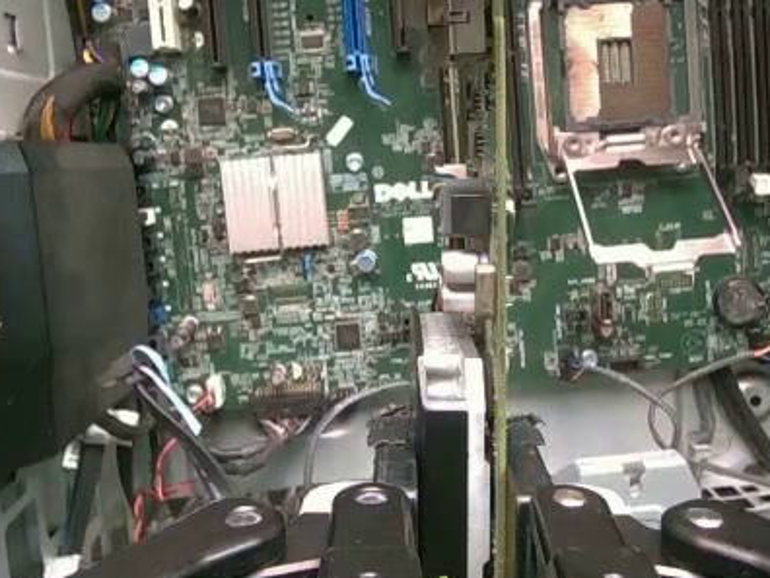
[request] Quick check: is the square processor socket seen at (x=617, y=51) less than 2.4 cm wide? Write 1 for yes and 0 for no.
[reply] 0
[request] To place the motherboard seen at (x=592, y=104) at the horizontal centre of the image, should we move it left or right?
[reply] left
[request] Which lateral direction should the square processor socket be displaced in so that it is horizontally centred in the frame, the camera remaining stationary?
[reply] left
